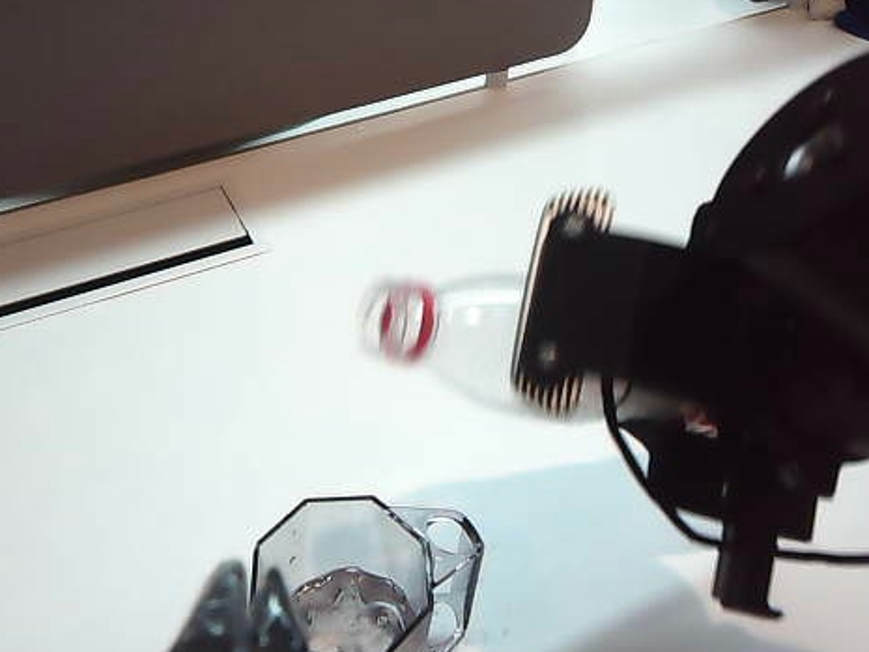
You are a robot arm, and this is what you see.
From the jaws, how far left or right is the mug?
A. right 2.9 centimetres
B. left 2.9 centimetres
A
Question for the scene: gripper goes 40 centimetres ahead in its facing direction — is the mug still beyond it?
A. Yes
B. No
B
